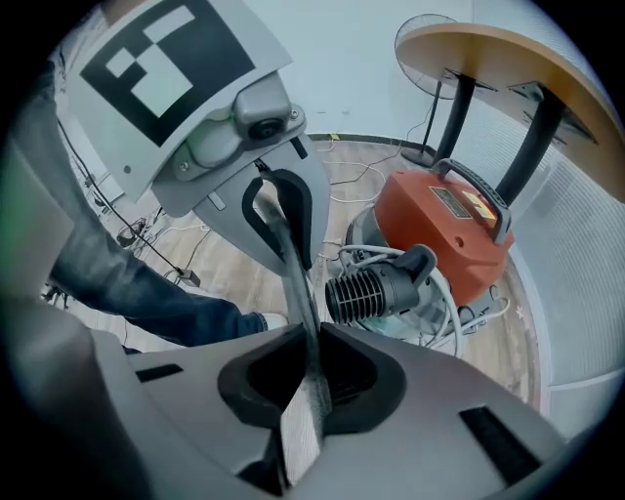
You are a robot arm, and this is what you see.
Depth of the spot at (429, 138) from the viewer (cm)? 129.1cm
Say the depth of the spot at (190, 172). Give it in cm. 6.1cm
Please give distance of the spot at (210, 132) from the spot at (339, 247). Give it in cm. 61.8cm
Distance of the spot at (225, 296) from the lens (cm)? 52.6cm
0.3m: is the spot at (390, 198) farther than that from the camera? No
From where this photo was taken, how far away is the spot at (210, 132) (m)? 0.054m
